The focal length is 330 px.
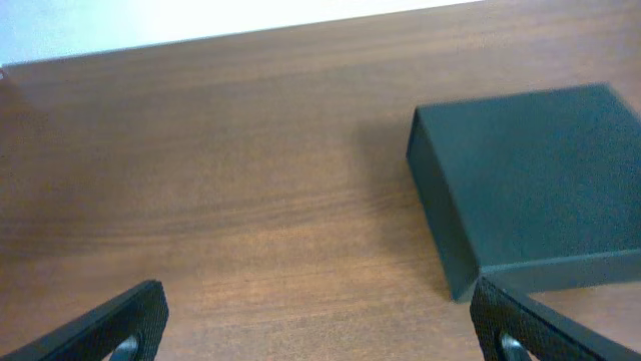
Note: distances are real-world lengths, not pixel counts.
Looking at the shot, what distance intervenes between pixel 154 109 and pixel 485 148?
1.516 feet

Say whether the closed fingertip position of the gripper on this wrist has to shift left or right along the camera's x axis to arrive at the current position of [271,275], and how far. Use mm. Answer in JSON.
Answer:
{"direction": "left", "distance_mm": 51}

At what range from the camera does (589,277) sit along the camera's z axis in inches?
10.91

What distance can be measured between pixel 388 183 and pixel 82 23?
0.608 m

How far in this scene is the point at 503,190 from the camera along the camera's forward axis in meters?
0.276

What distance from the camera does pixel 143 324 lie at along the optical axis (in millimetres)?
84

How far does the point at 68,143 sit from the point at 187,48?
10.05 inches

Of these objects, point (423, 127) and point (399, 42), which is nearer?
point (423, 127)

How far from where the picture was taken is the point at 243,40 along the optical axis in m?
0.591

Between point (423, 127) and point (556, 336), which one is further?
point (423, 127)

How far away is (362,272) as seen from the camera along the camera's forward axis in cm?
33.1

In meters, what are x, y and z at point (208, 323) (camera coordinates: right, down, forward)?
(-0.109, 0.138, 0.313)

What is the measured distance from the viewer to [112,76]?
0.558 metres

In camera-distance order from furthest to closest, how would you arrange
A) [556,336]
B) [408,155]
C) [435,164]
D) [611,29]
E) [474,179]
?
1. [611,29]
2. [408,155]
3. [435,164]
4. [474,179]
5. [556,336]

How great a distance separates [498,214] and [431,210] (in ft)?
0.269

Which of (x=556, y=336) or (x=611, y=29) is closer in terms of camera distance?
(x=556, y=336)

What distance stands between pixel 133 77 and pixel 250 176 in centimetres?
32.1

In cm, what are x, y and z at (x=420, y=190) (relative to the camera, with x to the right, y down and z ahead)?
(11.2, 1.0, 37.1)

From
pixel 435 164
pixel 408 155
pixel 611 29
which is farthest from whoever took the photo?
pixel 611 29

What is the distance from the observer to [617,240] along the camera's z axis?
24.4 centimetres

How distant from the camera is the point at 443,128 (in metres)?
0.322

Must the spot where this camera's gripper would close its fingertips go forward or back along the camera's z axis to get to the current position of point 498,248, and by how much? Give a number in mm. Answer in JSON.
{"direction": "forward", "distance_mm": 152}

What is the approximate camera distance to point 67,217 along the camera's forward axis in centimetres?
39.6

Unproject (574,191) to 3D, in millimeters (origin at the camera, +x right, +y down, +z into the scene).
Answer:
(212, 8, 270)

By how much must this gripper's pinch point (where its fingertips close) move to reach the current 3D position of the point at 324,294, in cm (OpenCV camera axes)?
(0.3, 7.8, 22.6)

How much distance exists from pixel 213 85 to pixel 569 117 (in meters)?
0.475

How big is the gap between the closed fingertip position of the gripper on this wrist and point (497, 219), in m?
0.219
